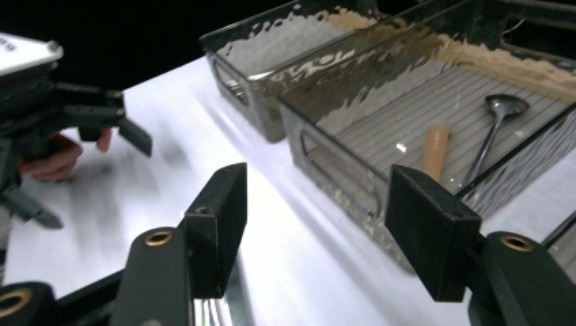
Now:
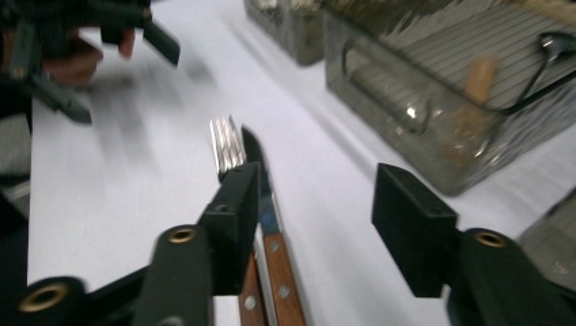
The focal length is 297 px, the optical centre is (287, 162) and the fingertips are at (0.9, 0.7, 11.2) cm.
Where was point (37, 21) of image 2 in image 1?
[13, 135]
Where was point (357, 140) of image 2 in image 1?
[325, 219]
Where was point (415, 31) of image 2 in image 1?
[374, 101]
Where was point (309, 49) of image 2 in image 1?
[276, 125]
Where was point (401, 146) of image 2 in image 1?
[365, 224]
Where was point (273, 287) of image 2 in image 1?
out of view
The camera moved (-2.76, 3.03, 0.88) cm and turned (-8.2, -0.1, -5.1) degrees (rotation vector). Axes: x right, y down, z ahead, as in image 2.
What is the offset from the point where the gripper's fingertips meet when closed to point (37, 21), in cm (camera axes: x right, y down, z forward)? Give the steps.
Match in image 1: (13, 135)
Lens distortion: small
With the camera's turn undone = (13, 135) rotated by (8.2, 0.1, 5.1) degrees = (11, 66)
Disparity in y = 66 - 21 = 45 px
Pixels from centre = 66 - 162 = -96 px
Depth = (focal length × move down - pixels from centre × move ahead) / disparity = (297 × 3.03 - (-96) × 0.88) / 45 = (899.91 - (-84.48)) / 45 = 984.39 / 45 = 21.9 cm
Right of the camera ≈ -18.7 cm
Down from the camera ≈ -10.6 cm
Offset = (right, down, depth) - fingertips = (-18.7, -10.6, 21.9) - (0.9, 0.7, 11.2) = (-19.6, -11.3, 10.7) cm
Would the fingertips close on that exact spot? no
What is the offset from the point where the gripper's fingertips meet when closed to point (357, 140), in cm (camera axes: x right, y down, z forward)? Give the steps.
Match in image 1: (325, 219)
Lens distortion: small
With the camera's turn undone = (325, 219) rotated by (8.2, 0.1, 5.1) degrees = (322, 179)
Disparity in y = 179 - 140 = 39 px
Pixels from centre = 179 - 162 = 17 px
Depth = (focal length × move down - pixels from centre × move ahead) / disparity = (297 × 3.03 - 17 × 0.88) / 39 = (899.91 - 14.96) / 39 = 884.95 / 39 = 22.7 cm
Right of the camera = (x - centre x) × depth / focal length = (357 - 287) × 22.7 / 297 = 5.4 cm
Down from the camera = (y - centre y) × depth / focal length = (140 - 162) × 22.7 / 297 = -1.7 cm
Offset = (right, down, depth) - fingertips = (5.4, -1.7, 22.7) - (0.9, 0.7, 11.2) = (4.5, -2.4, 11.5) cm
Would the fingertips close on that exact spot? no
